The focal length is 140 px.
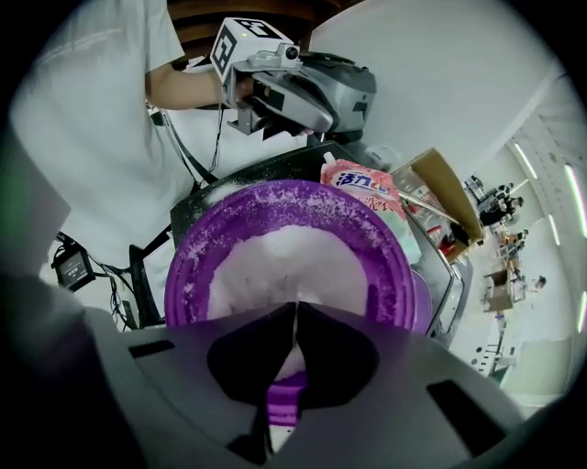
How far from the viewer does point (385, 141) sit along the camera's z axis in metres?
0.844

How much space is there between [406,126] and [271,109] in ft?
3.923

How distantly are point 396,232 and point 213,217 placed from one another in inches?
9.87

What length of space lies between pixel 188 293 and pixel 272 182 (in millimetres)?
102

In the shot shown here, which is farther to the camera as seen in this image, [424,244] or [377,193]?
[424,244]

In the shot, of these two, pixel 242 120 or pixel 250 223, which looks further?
pixel 242 120

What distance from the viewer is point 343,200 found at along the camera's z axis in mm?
106

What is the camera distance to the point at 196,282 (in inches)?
3.55

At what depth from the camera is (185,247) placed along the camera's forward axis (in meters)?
0.076

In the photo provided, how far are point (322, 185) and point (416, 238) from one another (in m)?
0.361

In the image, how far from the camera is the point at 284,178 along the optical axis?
31.6cm

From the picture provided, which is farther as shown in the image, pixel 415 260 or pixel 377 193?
pixel 377 193

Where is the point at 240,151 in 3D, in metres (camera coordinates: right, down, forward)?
(-0.185, -0.275, 0.397)

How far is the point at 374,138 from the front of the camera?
88.7cm

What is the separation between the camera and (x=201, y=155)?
0.392 metres

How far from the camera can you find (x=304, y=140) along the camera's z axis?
1.907 ft

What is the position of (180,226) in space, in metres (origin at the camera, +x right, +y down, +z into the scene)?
(-0.245, -0.017, 0.240)
